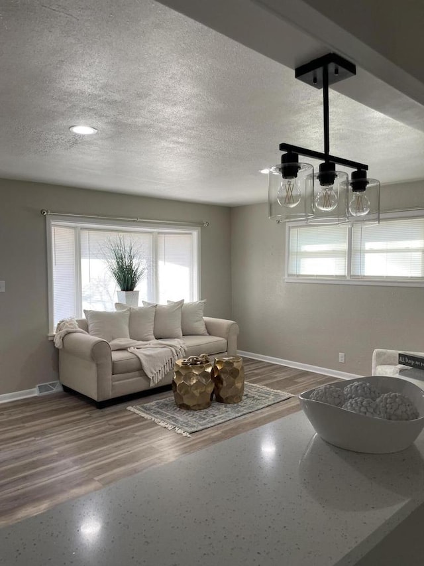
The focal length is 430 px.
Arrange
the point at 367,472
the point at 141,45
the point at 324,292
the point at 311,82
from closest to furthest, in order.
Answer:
the point at 367,472
the point at 311,82
the point at 141,45
the point at 324,292

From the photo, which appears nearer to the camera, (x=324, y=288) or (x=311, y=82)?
(x=311, y=82)

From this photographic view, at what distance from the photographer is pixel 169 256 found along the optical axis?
242 inches

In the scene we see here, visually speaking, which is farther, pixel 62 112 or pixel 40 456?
pixel 40 456

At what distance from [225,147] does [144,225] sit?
2.52m

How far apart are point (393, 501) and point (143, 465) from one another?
2372mm

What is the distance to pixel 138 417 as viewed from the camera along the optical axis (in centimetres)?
399

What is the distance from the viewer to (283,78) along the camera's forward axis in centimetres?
209

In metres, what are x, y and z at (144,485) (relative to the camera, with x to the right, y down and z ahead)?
(-0.17, 0.50, 1.08)

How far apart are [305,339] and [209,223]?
2.16 m

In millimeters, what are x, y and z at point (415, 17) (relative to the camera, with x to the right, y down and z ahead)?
(669, -870, 1426)

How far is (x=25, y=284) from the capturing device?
182 inches

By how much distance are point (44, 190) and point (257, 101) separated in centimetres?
314

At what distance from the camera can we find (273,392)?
470 cm

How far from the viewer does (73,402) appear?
174 inches

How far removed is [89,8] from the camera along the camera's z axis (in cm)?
152

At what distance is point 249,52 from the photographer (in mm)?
1832

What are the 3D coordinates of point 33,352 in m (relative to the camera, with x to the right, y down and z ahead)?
(-1.93, 0.75, 4.70)

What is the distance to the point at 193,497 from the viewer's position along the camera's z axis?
3.29 ft

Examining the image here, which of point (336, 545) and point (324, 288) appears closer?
point (336, 545)

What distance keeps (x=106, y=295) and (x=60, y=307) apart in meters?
0.63

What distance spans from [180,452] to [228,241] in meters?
4.00

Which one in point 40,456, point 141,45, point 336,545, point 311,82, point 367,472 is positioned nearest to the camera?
point 336,545
